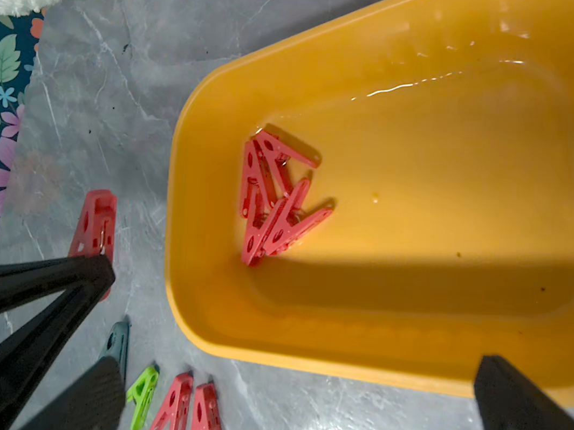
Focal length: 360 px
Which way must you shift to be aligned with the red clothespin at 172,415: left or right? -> Left.
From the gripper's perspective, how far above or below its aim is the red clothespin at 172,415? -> Down 195 millimetres.
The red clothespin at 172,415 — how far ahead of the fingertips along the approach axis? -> Approximately 108 millimetres.
